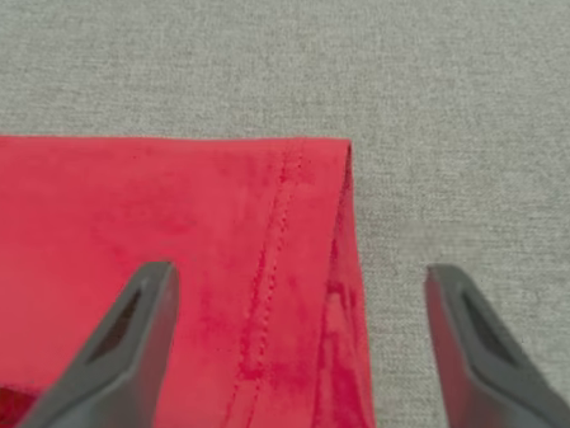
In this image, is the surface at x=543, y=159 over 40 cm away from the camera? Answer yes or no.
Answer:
no
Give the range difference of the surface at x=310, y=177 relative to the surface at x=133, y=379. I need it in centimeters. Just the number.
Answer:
8.9
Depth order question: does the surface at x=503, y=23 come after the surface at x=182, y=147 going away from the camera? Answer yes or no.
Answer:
yes
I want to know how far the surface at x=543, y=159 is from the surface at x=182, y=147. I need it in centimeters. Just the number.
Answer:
11.2
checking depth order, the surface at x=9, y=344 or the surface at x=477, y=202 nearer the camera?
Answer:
surface at x=9, y=344
